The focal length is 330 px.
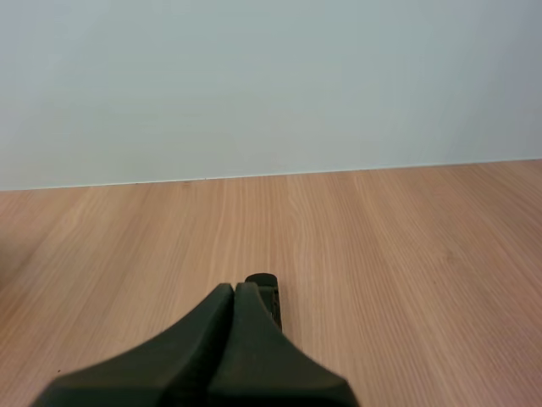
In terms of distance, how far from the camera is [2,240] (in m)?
0.36

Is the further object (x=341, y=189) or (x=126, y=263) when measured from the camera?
(x=341, y=189)

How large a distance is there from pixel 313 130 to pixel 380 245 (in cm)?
16.6

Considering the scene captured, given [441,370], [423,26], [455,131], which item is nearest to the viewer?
[441,370]

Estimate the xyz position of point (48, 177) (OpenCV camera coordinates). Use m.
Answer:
(-0.299, -0.039, 0.433)

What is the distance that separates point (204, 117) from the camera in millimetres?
389

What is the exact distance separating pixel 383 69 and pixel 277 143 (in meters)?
0.15

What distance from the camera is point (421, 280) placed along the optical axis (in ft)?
0.91

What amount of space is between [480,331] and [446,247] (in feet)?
0.29

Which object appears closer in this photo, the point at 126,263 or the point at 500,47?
the point at 126,263

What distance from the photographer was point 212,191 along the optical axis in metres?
0.41

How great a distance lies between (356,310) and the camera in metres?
0.26

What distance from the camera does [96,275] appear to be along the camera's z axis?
30.6cm

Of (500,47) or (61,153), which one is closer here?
(500,47)

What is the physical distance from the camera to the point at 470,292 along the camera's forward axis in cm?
26.5

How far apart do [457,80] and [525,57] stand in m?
0.07

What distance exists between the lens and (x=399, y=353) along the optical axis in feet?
0.75

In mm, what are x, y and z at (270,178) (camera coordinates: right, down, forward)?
(-3, -37, 429)

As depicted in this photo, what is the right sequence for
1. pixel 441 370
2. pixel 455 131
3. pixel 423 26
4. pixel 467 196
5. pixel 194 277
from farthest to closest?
pixel 455 131 → pixel 467 196 → pixel 423 26 → pixel 194 277 → pixel 441 370

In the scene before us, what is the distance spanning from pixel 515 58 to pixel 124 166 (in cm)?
47.9

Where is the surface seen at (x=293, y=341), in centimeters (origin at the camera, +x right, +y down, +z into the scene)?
(1.5, 9.8, 23.9)

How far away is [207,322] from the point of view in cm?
8.2

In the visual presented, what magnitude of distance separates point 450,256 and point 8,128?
51.0 cm
